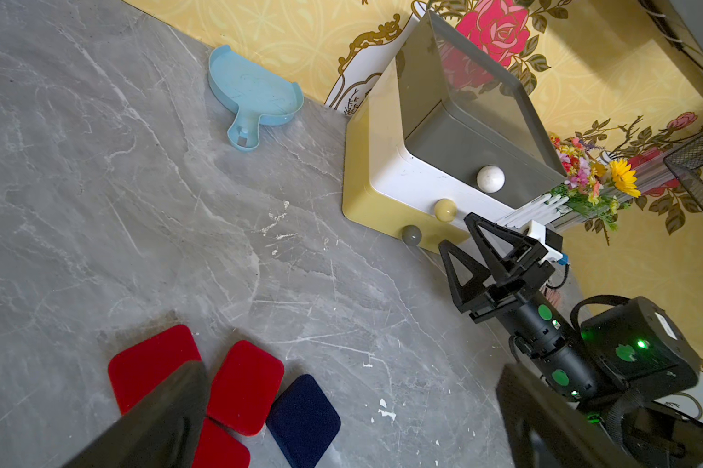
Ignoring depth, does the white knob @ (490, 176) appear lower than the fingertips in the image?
No.
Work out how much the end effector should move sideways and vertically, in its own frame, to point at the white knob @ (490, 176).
The gripper should go 16.1 centimetres right and 4.1 centimetres down.
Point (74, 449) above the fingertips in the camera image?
No.
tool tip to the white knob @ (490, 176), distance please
31.0 centimetres, roughly.
